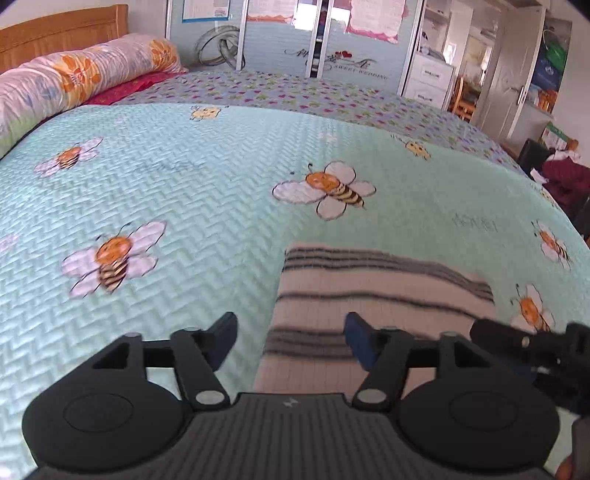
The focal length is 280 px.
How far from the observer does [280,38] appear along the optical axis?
1.72 metres

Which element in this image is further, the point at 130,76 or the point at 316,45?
the point at 316,45

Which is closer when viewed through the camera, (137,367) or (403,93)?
(137,367)

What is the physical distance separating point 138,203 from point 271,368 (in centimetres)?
30.2

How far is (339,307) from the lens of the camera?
0.698 feet

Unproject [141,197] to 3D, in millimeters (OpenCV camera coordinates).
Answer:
(-217, -78, 352)

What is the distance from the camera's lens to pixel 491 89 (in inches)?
79.75

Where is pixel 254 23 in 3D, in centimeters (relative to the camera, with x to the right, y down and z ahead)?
(-29.0, -183.4, 162.9)

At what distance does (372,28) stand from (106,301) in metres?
2.37

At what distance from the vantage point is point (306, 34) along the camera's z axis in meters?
1.67

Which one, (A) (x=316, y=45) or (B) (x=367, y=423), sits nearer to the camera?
(B) (x=367, y=423)

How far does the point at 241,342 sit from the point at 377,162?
46.8 centimetres

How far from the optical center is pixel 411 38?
1533 mm

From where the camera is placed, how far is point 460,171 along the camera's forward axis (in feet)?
2.02

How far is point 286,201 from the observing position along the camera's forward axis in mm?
387

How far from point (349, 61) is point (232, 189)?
6.789ft

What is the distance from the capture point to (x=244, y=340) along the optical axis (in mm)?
233
